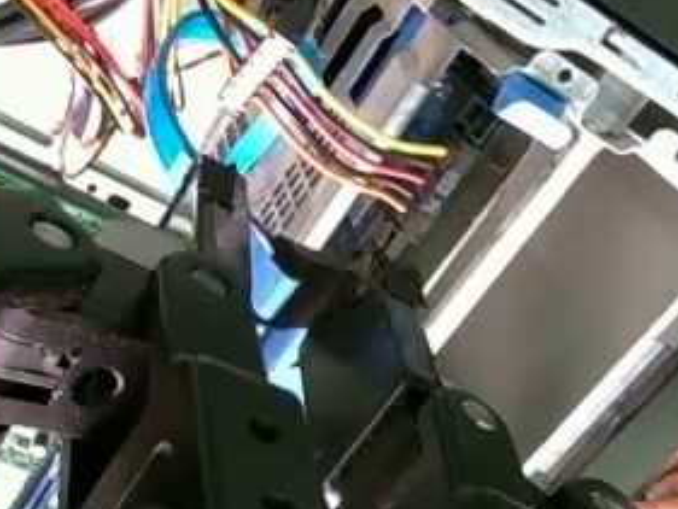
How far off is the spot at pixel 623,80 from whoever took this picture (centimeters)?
20.4 cm
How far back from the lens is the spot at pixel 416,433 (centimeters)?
12.0 cm
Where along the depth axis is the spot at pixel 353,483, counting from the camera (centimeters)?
12.3 cm
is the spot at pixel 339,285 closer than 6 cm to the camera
no
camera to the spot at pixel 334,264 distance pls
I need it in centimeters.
15.0 cm
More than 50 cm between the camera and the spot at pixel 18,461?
no
